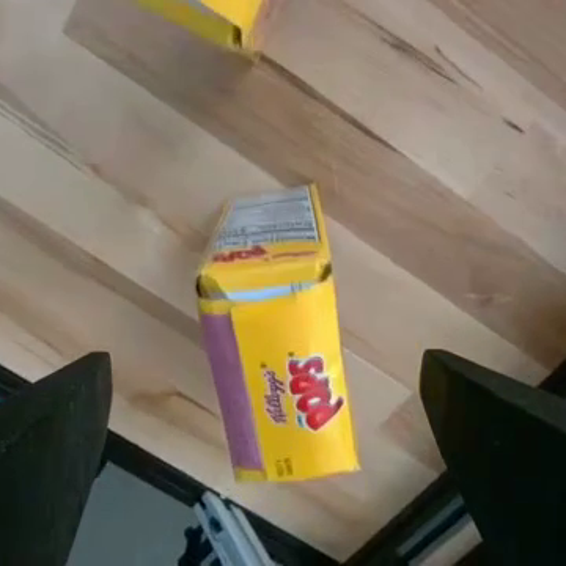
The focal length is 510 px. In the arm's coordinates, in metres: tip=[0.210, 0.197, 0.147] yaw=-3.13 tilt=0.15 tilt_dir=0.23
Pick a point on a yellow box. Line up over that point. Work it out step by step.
Yellow box: pixel (264, 282)
Where the gripper would land: (279, 305)
Offset right in the image ~ -0.005 m
Offset up in the image ~ 0.006 m
Image right, in the arm's axes = (cos(yaw), sin(yaw)) = (cos(-3.13), sin(-3.13)) = (-1.000, -0.012)
Image up, in the arm's axes = (-sin(yaw), cos(yaw)) = (0.012, -1.000)
Move = offset right * image right + offset up * image up = -0.005 * (-1.000, -0.012) + 0.006 * (0.012, -1.000) = (0.005, -0.006) m
New position = tip + move = (0.210, 0.197) + (0.005, -0.006) = (0.215, 0.191) m
Length of the move = sqrt(0.005**2 + (-0.006)**2) = 0.008 m
Lined up to begin with (within 0.02 m)? 0.008 < 0.02, so yes
